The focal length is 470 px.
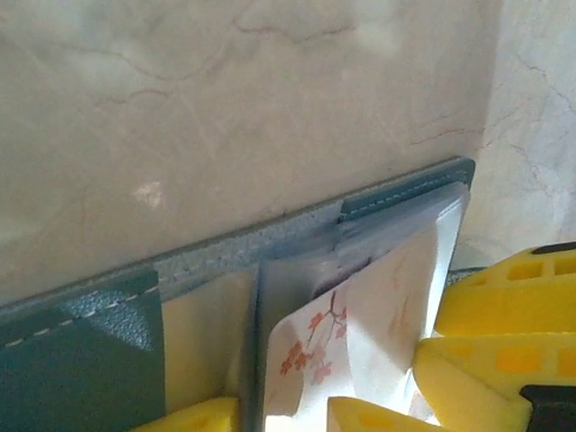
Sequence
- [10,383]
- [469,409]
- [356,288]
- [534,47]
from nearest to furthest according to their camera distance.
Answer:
1. [10,383]
2. [356,288]
3. [469,409]
4. [534,47]

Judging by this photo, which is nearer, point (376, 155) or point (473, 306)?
point (376, 155)

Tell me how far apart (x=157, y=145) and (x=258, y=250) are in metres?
0.028

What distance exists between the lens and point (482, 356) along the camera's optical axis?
0.114 m

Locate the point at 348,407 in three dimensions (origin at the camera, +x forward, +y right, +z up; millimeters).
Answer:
(80, 11, -34)

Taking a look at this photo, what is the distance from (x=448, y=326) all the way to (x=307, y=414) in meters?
0.080

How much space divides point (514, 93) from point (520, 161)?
1.45 inches

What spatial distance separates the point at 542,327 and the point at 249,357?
0.099 metres

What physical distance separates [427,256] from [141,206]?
0.243 ft

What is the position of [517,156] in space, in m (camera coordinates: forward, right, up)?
(0.167, 0.081, 0.021)

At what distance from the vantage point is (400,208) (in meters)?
0.107

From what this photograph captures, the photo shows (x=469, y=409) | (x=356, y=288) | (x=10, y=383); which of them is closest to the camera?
(x=10, y=383)

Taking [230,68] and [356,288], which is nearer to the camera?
[230,68]

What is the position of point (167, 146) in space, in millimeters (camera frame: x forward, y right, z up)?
(64, -16, 9)

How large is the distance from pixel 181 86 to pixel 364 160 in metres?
0.048

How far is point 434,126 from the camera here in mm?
115

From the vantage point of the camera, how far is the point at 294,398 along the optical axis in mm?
84

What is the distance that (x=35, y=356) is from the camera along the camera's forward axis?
0.194 ft

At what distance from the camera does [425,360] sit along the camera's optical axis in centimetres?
12.5

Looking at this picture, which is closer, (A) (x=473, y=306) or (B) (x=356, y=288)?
(B) (x=356, y=288)

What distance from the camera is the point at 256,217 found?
0.082 meters

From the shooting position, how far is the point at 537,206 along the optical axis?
0.698ft

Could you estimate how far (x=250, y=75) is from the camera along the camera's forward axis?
6.9cm
